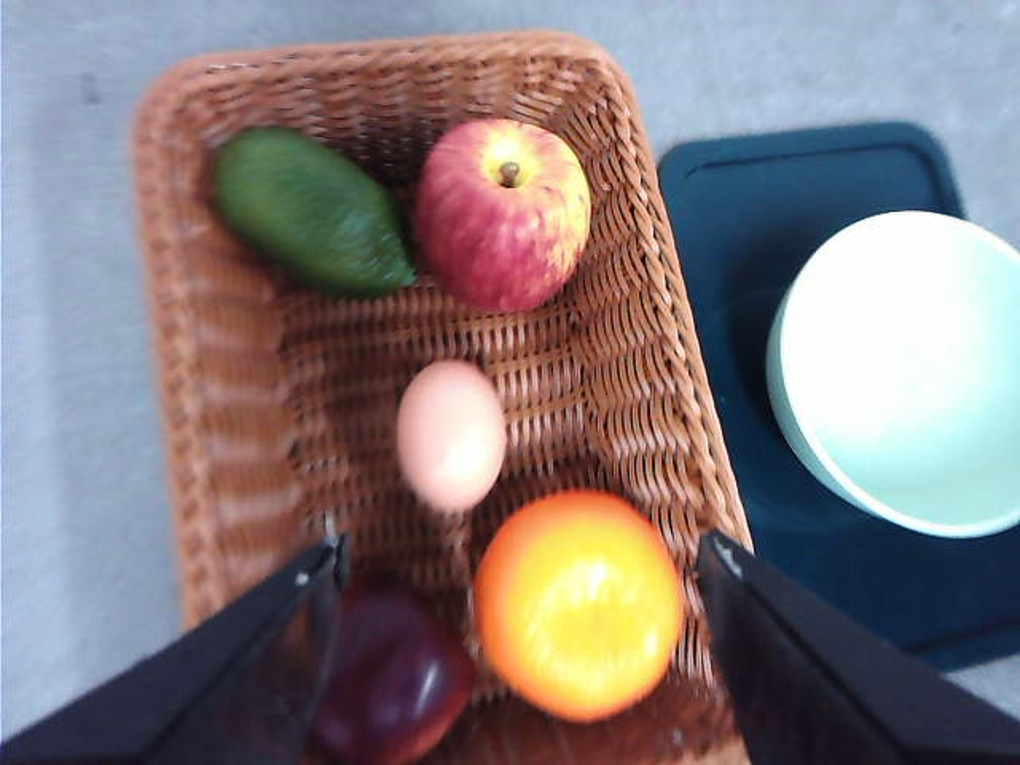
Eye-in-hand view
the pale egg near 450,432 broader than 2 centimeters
Yes
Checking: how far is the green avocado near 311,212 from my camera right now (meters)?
It's roughly 0.273 meters from the lens.
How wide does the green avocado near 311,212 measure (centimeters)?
Close to 4.8 centimeters.
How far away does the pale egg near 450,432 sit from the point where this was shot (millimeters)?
About 278 millimeters from the camera.
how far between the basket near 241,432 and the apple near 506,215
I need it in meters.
Somewhere around 0.129 meters.
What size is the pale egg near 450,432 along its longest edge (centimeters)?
Estimated 6.1 centimeters.
